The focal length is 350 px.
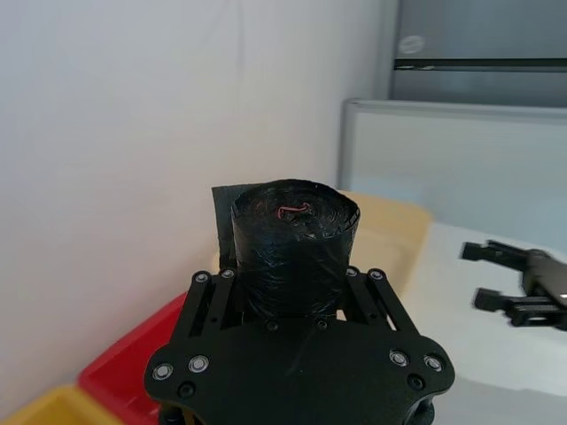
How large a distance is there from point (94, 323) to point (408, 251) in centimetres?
51.4

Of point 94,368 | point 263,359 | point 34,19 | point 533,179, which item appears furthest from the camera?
point 533,179

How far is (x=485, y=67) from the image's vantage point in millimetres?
1019

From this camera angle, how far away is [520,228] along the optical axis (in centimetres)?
85.2

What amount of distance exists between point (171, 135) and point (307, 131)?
0.400 meters

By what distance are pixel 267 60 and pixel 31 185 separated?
0.405 metres

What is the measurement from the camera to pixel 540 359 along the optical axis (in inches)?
17.28

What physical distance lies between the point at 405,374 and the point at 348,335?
0.078 feet

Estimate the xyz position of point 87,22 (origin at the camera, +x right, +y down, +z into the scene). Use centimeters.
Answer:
(-18.0, -16.8, 31.4)

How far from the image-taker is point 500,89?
1.024 m

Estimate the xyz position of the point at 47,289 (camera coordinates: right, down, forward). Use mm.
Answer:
(-232, 80, 337)

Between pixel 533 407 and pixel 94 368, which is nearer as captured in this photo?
pixel 94 368

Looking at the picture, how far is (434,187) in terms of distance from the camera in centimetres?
90.6

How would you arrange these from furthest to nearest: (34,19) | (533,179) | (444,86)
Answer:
(444,86) > (533,179) > (34,19)

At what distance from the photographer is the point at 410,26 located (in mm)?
1062

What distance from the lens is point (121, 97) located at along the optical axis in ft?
1.185

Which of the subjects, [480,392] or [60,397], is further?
[480,392]

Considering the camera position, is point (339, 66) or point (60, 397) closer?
point (60, 397)

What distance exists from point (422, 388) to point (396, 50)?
118.2cm

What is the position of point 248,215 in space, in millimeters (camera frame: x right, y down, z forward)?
(-15, 4, 146)

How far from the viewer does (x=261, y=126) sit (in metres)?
0.609

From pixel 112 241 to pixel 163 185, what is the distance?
9.2cm

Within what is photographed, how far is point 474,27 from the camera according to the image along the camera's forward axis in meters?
0.996
